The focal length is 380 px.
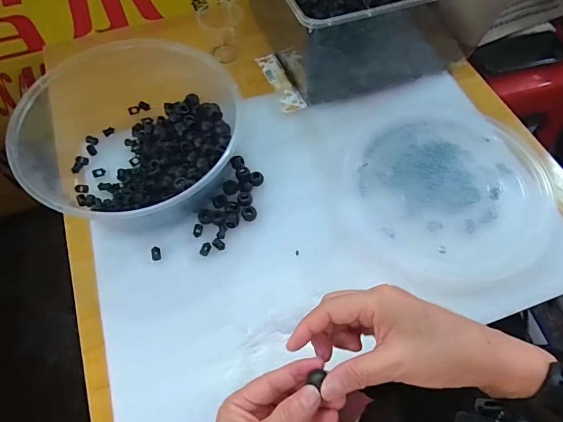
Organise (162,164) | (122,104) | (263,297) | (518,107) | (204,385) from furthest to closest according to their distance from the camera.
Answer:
(518,107) → (122,104) → (162,164) → (263,297) → (204,385)

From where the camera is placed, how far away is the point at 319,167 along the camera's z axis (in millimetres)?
492

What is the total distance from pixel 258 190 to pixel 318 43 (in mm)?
234

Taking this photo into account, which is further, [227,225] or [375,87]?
[375,87]

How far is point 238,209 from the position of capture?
46.0 cm

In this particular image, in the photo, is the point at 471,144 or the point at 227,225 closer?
the point at 227,225

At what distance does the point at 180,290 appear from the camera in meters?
0.43

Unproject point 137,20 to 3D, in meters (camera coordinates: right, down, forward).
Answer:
(-0.244, -0.324, 0.654)

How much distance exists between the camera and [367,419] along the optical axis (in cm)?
76.3

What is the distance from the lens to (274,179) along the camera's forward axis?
1.590ft

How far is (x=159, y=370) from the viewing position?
38.6cm

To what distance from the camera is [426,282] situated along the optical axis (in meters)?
0.42

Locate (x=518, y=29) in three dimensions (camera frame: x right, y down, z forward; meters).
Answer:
(0.419, -0.321, 0.680)

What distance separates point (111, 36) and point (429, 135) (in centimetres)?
54.7

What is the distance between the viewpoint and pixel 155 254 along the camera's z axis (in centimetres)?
43.9

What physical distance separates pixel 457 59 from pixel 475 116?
0.12 m

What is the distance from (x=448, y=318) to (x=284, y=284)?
0.19 m

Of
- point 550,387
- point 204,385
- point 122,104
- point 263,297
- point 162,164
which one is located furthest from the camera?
point 122,104

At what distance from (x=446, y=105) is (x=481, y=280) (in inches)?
10.02

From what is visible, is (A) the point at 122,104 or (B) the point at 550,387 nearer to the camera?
(B) the point at 550,387

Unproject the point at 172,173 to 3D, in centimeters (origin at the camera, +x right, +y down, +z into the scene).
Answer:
(-12.9, -4.4, 45.7)

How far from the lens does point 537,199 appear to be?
1.537 feet

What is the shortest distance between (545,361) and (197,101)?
1.527 feet
